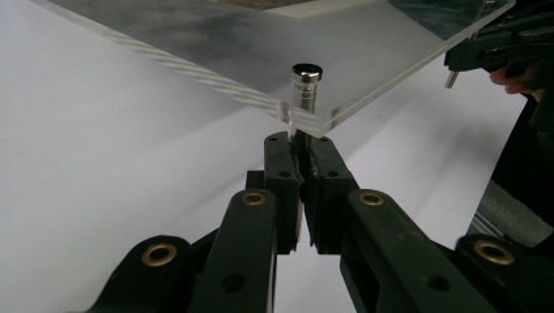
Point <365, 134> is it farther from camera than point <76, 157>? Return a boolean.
true
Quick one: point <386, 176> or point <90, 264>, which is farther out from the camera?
Point <386, 176> is more distant.
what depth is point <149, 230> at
Estimated at 160 mm.
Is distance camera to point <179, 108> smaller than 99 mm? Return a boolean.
false
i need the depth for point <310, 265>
It's 178 mm away.
